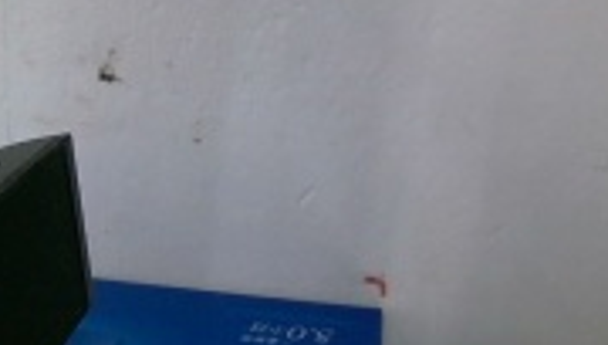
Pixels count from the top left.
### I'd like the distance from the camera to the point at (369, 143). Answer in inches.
11.3

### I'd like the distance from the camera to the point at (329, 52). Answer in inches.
11.0

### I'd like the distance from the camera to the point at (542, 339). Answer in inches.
11.9

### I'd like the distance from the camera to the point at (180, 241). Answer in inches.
12.1

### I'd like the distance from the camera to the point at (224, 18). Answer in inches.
11.1

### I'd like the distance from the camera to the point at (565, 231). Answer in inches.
11.4

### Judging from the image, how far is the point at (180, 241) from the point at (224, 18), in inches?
3.7

